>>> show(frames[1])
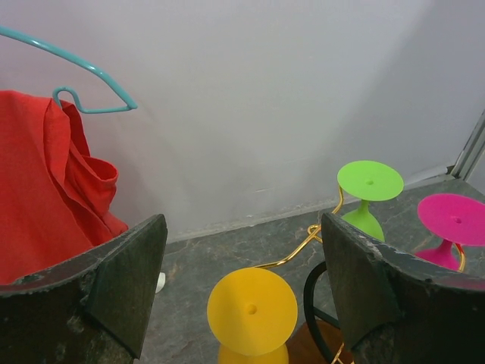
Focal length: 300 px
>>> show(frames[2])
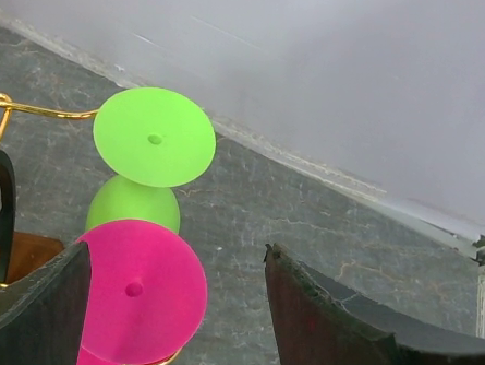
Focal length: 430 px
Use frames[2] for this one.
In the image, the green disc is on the left.
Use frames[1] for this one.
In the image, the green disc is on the right.
